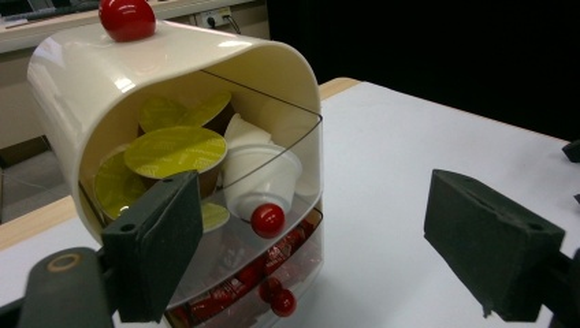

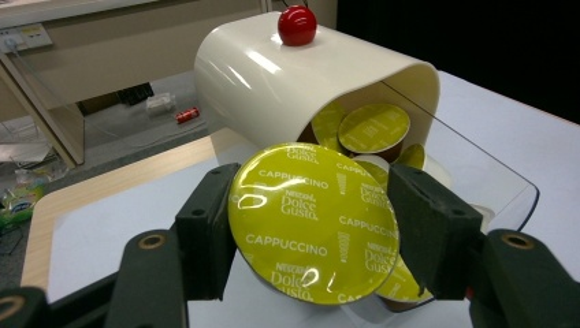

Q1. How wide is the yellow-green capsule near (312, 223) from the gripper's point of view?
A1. Approx. 5.2 cm

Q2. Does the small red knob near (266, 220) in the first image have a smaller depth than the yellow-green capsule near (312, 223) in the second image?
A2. No

